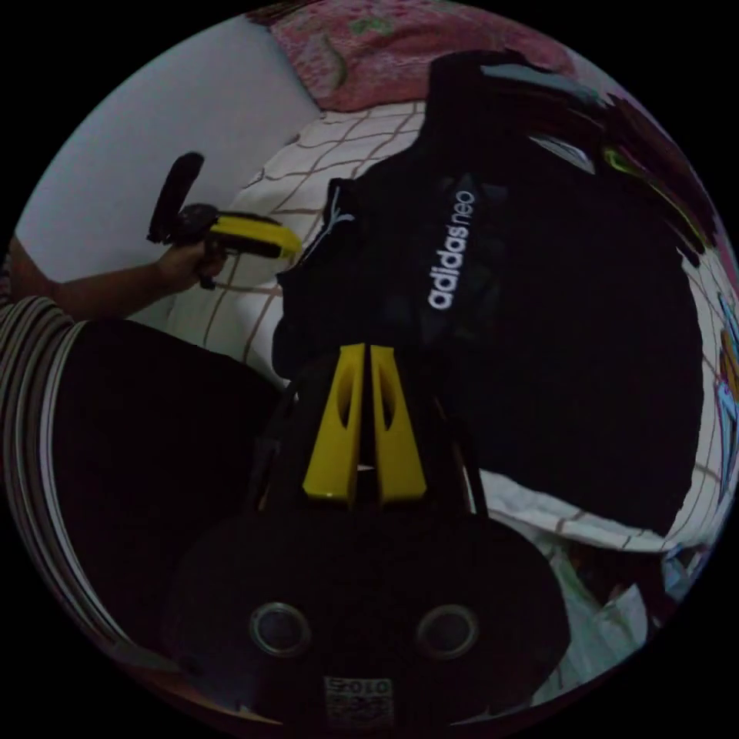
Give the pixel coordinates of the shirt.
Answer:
[555,323]

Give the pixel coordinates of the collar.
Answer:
[335,219]

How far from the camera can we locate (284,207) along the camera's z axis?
17.20 inches
